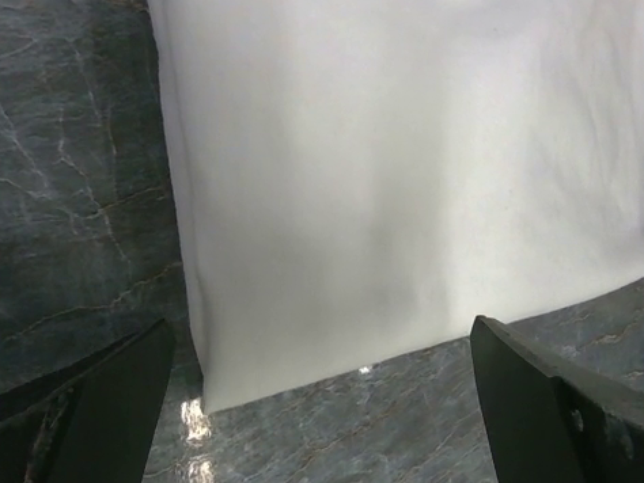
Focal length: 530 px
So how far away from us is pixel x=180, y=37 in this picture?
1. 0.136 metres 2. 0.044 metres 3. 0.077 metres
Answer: 1
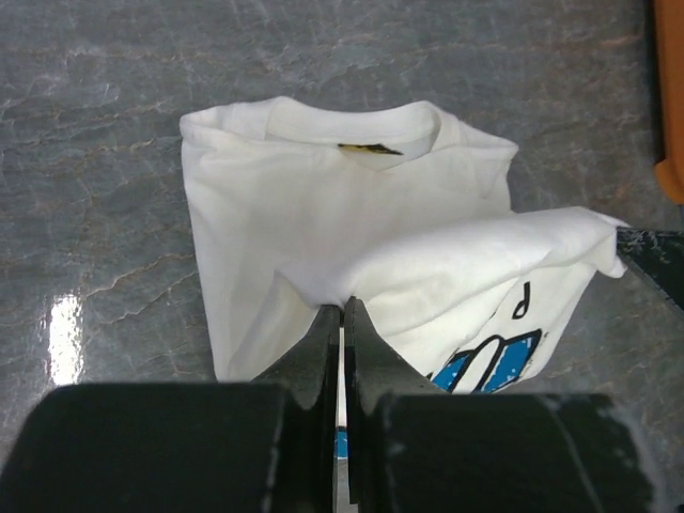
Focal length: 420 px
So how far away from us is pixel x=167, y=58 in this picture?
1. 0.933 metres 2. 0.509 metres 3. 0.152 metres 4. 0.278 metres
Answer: 4
